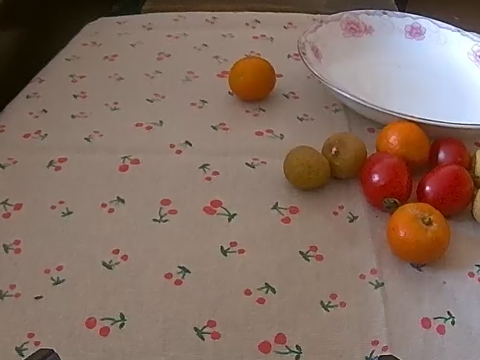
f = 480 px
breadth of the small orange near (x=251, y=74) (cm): 3.3
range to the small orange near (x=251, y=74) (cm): 31.7
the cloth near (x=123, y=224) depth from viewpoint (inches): 10.1
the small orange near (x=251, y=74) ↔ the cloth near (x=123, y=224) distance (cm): 14.5
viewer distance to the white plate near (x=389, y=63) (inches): 14.2
